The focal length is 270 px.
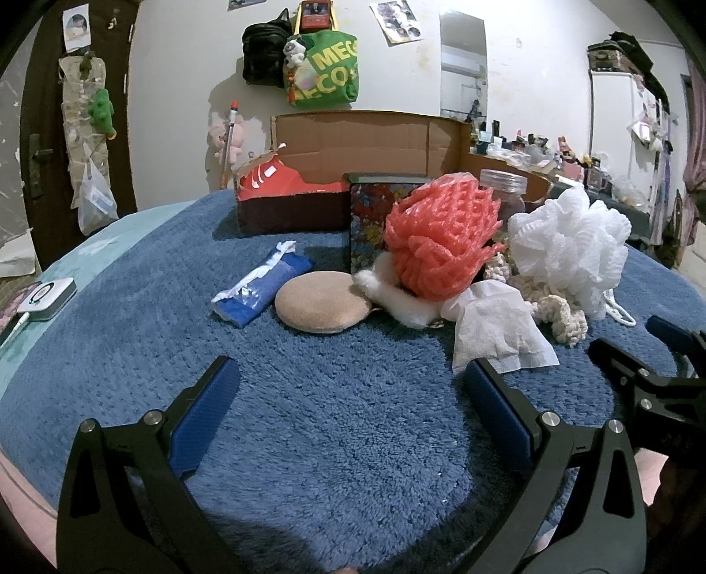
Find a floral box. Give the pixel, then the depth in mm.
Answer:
[366,220], 169 mm

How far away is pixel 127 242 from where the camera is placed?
28.2 cm

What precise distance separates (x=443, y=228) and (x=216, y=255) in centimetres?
18.6

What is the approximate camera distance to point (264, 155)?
1.150 ft

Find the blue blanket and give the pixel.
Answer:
[308, 419]

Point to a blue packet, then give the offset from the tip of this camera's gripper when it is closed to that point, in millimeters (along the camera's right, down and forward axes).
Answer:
(264,282), offset (-50, -34, 23)

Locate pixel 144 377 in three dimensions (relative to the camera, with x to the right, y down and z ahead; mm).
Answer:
(-99, 46, 97)

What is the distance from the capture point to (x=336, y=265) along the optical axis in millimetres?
198

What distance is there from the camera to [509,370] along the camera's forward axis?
0.105 m

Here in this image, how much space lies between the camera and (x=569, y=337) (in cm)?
11.4

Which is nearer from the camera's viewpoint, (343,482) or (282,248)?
(343,482)

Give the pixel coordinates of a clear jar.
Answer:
(503, 186)

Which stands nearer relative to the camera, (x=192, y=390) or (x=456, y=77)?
(x=192, y=390)

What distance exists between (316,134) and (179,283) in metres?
0.373

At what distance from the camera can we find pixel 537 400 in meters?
0.089

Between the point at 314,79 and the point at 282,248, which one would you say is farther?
the point at 314,79

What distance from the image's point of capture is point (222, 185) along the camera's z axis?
3.624ft

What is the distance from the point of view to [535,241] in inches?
5.45

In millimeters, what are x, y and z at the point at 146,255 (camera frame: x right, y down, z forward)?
(-210, -27, 222)

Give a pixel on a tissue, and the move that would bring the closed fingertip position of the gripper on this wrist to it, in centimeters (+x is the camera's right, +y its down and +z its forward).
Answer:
(498, 326), offset (7.0, -1.4, -1.7)

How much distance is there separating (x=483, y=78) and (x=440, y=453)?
1.697 m

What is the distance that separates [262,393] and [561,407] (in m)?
0.129

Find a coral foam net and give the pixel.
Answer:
(436, 238)
